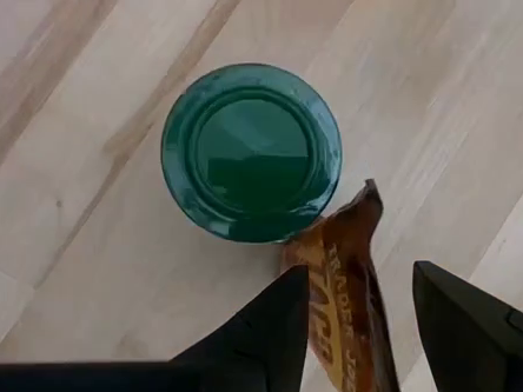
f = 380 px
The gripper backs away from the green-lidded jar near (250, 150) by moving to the right.
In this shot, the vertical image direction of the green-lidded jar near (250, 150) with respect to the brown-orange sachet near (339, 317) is up.
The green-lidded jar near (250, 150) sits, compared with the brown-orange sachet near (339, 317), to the left in the photo.
